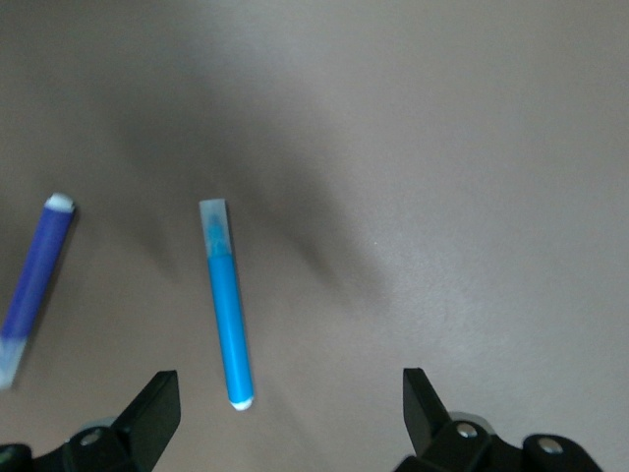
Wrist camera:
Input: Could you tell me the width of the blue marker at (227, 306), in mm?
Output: ~15 mm
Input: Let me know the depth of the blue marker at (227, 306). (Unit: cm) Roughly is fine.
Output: ~23 cm
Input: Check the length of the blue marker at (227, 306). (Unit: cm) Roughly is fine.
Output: ~13 cm
